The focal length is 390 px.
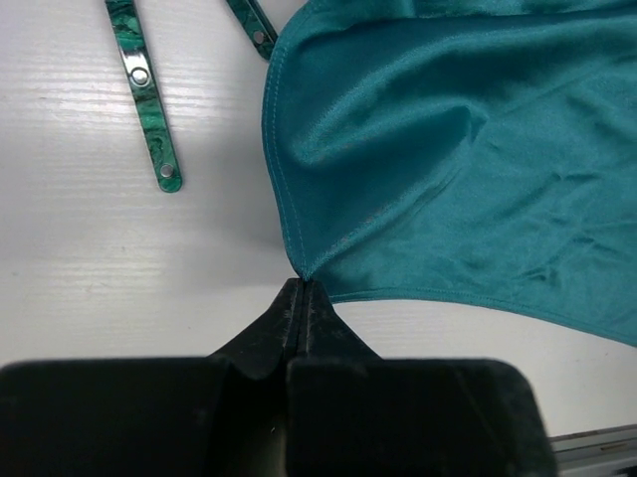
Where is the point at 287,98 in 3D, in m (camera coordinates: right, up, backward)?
(-0.018, 0.078, -0.208)

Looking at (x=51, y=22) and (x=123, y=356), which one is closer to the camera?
(x=51, y=22)

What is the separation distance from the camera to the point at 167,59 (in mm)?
194

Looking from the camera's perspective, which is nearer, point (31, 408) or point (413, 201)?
point (31, 408)

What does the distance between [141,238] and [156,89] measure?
78 mm

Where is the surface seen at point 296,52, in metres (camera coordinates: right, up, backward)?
(-0.013, 0.100, -0.202)

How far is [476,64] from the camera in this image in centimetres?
21.3

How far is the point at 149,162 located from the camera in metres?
0.204

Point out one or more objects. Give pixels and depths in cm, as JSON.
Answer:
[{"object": "utensils", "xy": [150, 110], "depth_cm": 19.1}]

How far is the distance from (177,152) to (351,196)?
97mm

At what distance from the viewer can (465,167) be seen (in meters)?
0.242

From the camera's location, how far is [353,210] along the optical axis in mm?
219

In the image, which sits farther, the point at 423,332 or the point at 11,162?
the point at 423,332

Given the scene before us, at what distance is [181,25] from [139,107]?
1.82 inches

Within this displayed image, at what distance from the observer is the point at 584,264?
29.1 cm

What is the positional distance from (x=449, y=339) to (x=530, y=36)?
0.646 ft

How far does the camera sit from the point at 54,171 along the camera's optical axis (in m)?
0.194

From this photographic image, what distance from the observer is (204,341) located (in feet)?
0.771
